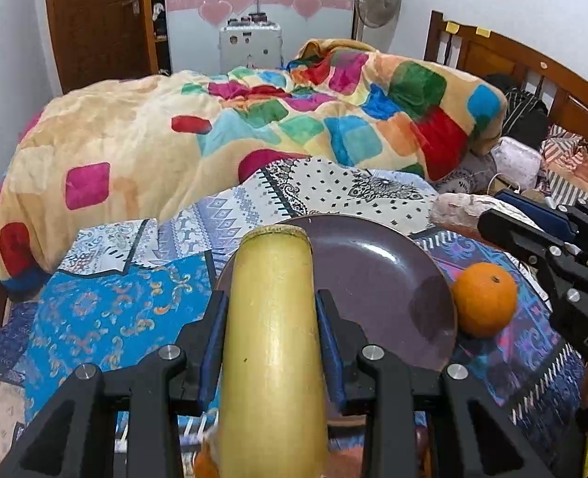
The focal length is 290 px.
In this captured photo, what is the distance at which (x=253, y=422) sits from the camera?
0.071 meters

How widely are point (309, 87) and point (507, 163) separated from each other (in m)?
0.718

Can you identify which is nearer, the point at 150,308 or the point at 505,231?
the point at 505,231

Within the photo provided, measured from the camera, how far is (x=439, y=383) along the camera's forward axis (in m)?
0.067

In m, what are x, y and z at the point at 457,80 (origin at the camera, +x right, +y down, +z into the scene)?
(0.389, -0.358, 0.515)

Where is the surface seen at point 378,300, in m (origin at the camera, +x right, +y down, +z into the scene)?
(0.070, 0.051, 0.227)

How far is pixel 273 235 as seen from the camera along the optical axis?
12.2 centimetres

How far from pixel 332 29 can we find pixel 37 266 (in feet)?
7.154

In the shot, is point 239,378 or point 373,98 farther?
point 373,98

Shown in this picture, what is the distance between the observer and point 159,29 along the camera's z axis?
51.40 inches

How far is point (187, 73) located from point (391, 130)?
2.177 ft

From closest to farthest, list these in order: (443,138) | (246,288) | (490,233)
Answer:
(246,288)
(490,233)
(443,138)

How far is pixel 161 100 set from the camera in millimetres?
598

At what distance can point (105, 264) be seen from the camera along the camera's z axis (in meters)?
0.293

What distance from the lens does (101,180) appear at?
0.383 m

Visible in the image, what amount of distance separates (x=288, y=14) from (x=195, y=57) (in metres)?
0.698

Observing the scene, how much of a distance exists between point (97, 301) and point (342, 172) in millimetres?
345

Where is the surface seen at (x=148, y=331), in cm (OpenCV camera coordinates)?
(-11.7, 7.7, 20.3)

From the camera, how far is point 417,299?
22.3 cm

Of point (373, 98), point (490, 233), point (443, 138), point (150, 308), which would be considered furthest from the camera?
point (373, 98)

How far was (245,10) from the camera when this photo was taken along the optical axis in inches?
55.35

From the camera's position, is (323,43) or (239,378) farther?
(323,43)

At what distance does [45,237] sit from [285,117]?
533 mm
